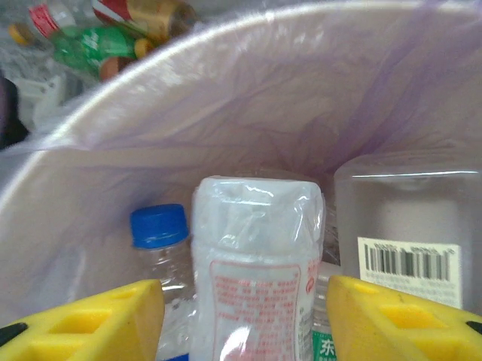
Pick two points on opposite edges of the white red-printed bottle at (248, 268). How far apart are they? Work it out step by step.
True size ≈ 5.1 cm
Opposite edges: (193, 268), (318, 268)
Size in the image = 318 - 193 = 125 px
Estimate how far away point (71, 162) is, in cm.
11.4
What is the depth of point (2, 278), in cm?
11.5
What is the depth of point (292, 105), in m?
0.137
